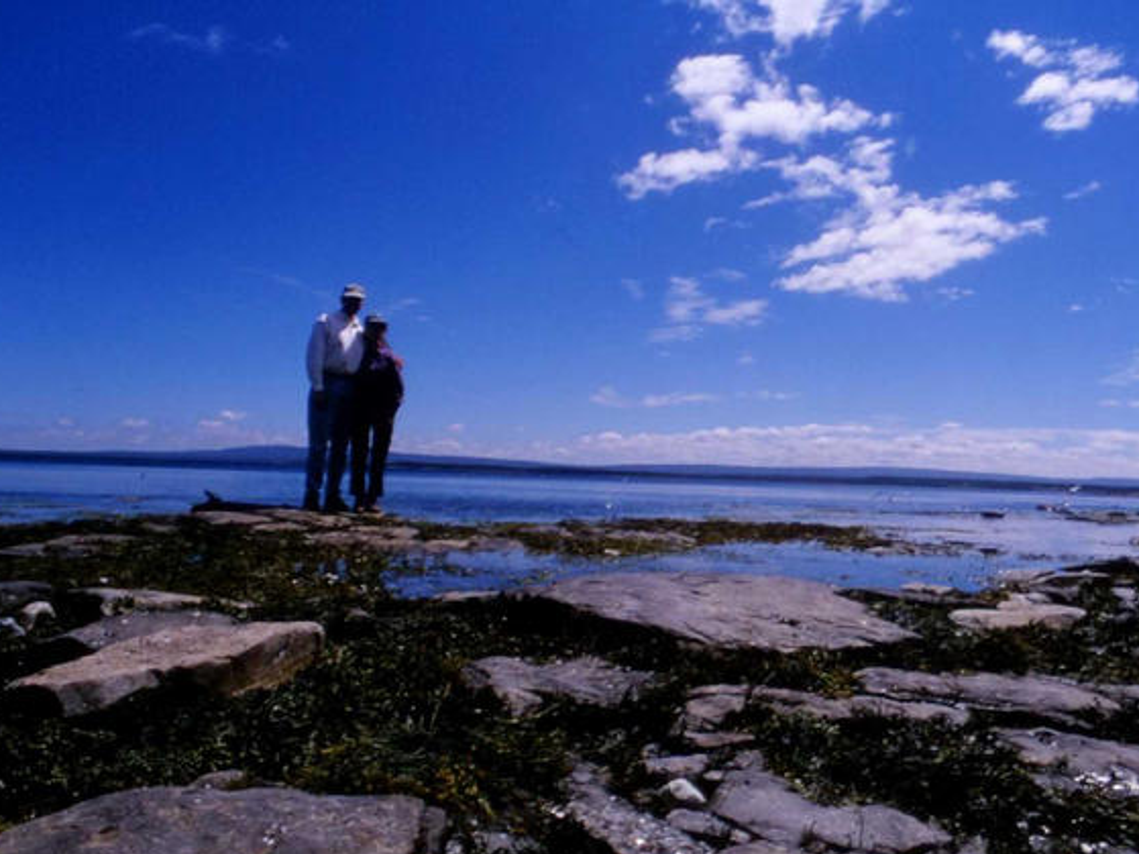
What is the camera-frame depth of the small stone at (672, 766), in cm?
321.0
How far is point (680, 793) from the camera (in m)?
2.92
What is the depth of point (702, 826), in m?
2.71
